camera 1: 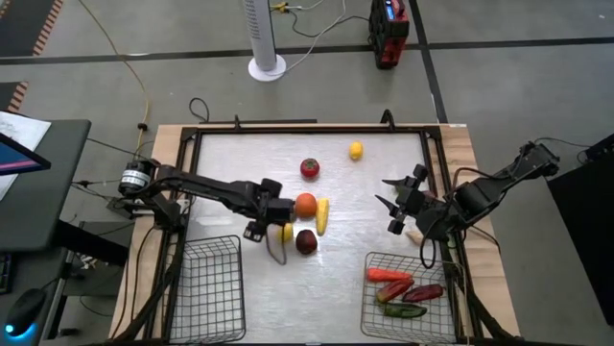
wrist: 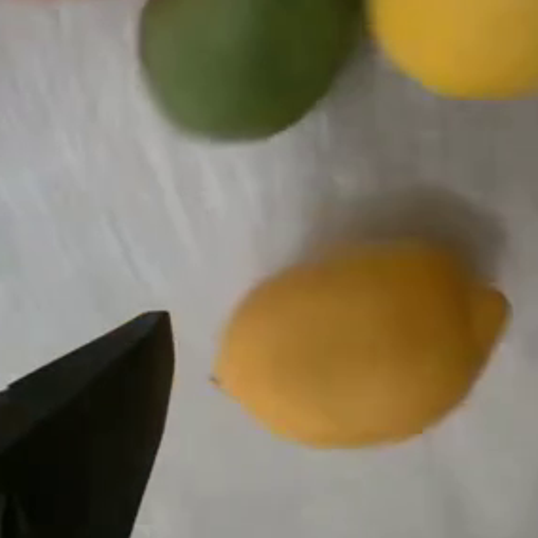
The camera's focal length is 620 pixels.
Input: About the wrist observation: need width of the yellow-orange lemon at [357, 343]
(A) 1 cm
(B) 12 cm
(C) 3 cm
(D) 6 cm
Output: (D) 6 cm
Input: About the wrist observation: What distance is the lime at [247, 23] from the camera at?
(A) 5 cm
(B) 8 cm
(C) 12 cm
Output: (C) 12 cm
